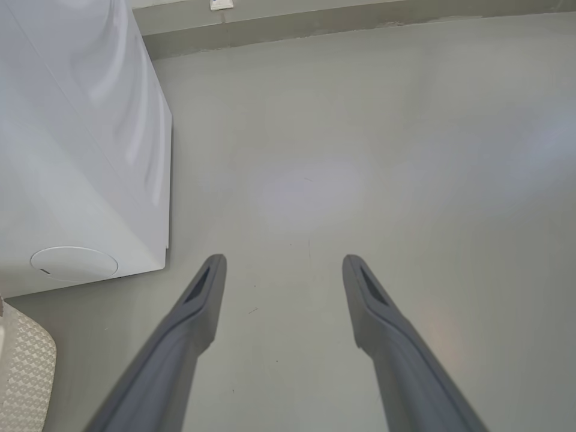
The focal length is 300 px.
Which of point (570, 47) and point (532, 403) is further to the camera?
point (570, 47)

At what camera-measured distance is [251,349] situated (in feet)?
1.29

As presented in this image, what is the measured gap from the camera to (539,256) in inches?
17.96

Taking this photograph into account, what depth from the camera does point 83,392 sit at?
36.8 centimetres

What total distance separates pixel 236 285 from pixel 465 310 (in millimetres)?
328

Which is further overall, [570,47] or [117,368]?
[570,47]

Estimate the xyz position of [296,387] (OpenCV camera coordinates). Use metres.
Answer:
(0.011, 0.214, 0.364)

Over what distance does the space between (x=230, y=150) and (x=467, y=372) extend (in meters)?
0.56

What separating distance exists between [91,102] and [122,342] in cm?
32.3

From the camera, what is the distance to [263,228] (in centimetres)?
51.2

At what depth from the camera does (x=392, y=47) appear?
2.902 feet

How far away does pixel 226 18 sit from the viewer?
0.85 m

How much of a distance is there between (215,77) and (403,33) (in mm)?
613

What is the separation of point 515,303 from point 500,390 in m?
0.13

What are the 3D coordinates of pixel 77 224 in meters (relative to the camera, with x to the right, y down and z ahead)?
(-0.245, 0.010, 0.327)

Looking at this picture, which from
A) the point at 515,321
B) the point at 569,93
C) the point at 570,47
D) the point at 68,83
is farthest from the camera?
the point at 570,47

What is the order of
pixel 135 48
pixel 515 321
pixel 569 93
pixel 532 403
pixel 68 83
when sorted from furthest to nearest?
pixel 569 93, pixel 135 48, pixel 515 321, pixel 532 403, pixel 68 83

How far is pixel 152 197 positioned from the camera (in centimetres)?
45.9

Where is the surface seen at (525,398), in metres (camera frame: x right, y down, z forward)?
(0.282, 0.217, 0.345)

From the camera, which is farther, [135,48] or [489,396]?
[135,48]

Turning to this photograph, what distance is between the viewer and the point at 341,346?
391 mm

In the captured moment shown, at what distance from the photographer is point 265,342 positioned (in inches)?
15.65

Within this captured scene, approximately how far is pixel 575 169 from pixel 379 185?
37.8 centimetres
